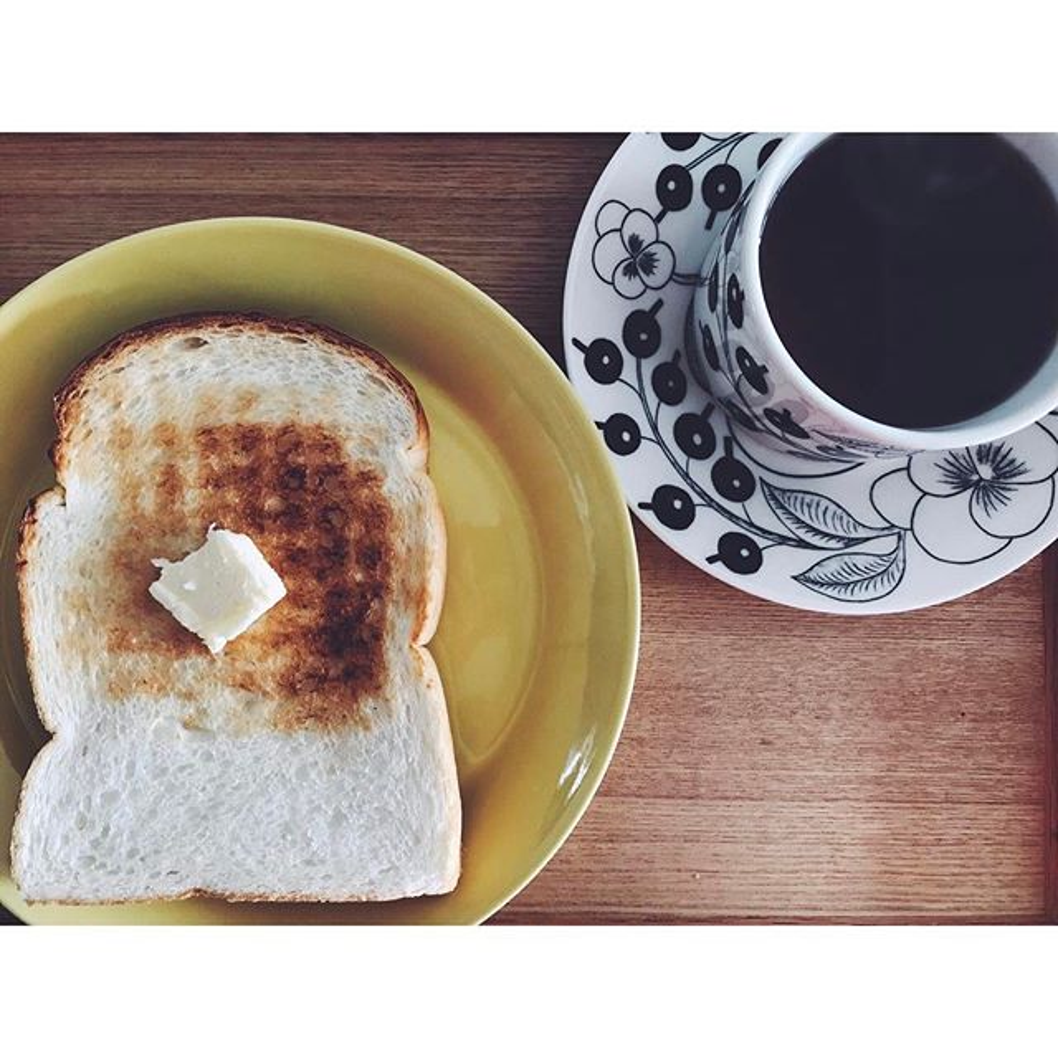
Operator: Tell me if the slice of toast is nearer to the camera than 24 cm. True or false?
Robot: false
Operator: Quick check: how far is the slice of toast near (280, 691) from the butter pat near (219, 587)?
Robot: 3.9 cm
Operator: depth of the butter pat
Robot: 51.1 cm
